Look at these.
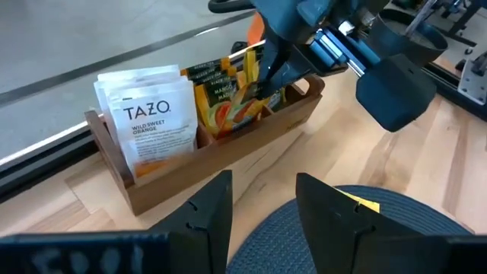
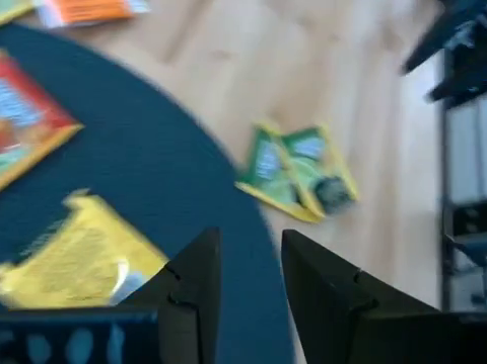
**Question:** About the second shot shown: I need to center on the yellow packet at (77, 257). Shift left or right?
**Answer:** Left.

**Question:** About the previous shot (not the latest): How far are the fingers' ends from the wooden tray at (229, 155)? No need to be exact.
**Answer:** 15cm.

